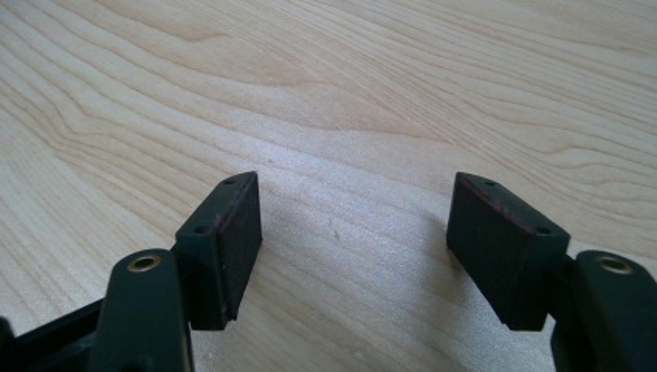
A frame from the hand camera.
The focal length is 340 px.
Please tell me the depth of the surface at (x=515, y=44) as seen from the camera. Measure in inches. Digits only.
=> 6.2
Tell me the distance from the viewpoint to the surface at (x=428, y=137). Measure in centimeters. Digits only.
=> 13.3
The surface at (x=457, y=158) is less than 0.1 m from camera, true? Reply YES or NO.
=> NO
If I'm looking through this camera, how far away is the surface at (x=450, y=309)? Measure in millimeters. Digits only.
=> 104
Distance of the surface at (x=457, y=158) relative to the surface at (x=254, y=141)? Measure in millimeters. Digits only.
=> 79
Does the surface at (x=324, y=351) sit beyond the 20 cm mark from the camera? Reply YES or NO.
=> NO
